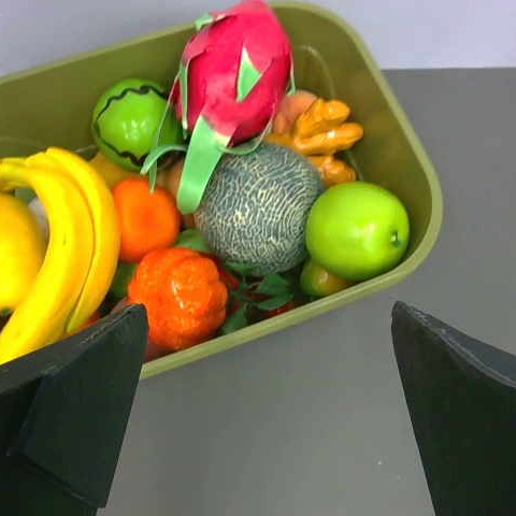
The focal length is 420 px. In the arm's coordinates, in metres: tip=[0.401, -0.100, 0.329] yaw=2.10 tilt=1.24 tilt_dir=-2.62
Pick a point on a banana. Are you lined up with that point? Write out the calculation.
Banana: at (34, 327)
Where the gripper would land if lowered vertically: (267, 382)
Gap right in the picture ~ -0.158 m
Gap up in the picture ~ 0.022 m
Picture right, in the arm's axes = (cos(yaw), sin(yaw)) = (cos(2.10), sin(2.10)) = (-0.505, 0.863)
Picture up, in the arm's axes = (-sin(yaw), cos(yaw)) = (-0.863, -0.505)
Move = gap right * picture right + gap up * picture up = -0.158 * (-0.505, 0.863) + 0.022 * (-0.863, -0.505) = (0.061, -0.147) m
New position = tip + move = (0.401, -0.100) + (0.061, -0.147) = (0.462, -0.247) m
Length of the move = sqrt(0.061**2 + (-0.147)**2) = 0.159 m
Lined up (within 0.02 m)? 0.159 >= 0.02, so no
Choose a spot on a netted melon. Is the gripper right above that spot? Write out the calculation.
Netted melon: at (261, 194)
Where the gripper would land if lowered vertically: (267, 382)
Gap right in the picture ~ -0.005 m
Gap up in the picture ~ 0.129 m
Picture right, in the arm's axes = (cos(yaw), sin(yaw)) = (cos(2.10), sin(2.10)) = (-0.505, 0.863)
Picture up, in the arm's axes = (-sin(yaw), cos(yaw)) = (-0.863, -0.505)
Move = gap right * picture right + gap up * picture up = -0.005 * (-0.505, 0.863) + 0.129 * (-0.863, -0.505) = (-0.109, -0.069) m
New position = tip + move = (0.401, -0.100) + (-0.109, -0.069) = (0.292, -0.169) m
Length of the move = sqrt((-0.109)**2 + (-0.069)**2) = 0.129 m
Lined up (within 0.02 m)? 0.129 >= 0.02, so no
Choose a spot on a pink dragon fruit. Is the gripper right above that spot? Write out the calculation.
Pink dragon fruit: at (234, 77)
Where the gripper would land if lowered vertically: (267, 382)
Gap right in the picture ~ -0.025 m
Gap up in the picture ~ 0.202 m
Picture right, in the arm's axes = (cos(yaw), sin(yaw)) = (cos(2.10), sin(2.10)) = (-0.505, 0.863)
Picture up, in the arm's axes = (-sin(yaw), cos(yaw)) = (-0.863, -0.505)
Move = gap right * picture right + gap up * picture up = -0.025 * (-0.505, 0.863) + 0.202 * (-0.863, -0.505) = (-0.162, -0.124) m
New position = tip + move = (0.401, -0.100) + (-0.162, -0.124) = (0.239, -0.224) m
Length of the move = sqrt((-0.162)**2 + (-0.124)**2) = 0.204 m
Lined up (within 0.02 m)? 0.204 >= 0.02, so no
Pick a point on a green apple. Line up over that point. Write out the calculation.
Green apple: at (357, 228)
Where the gripper would land if lowered vertically: (267, 382)
Gap right in the picture ~ 0.065 m
Gap up in the picture ~ 0.095 m
Picture right, in the arm's axes = (cos(yaw), sin(yaw)) = (cos(2.10), sin(2.10)) = (-0.505, 0.863)
Picture up, in the arm's axes = (-sin(yaw), cos(yaw)) = (-0.863, -0.505)
Move = gap right * picture right + gap up * picture up = 0.065 * (-0.505, 0.863) + 0.095 * (-0.863, -0.505) = (-0.115, 0.008) m
New position = tip + move = (0.401, -0.100) + (-0.115, 0.008) = (0.286, -0.092) m
Length of the move = sqrt((-0.115)**2 + 0.008**2) = 0.115 m
Already lined up (within 0.02 m)? 0.115 >= 0.02, so no
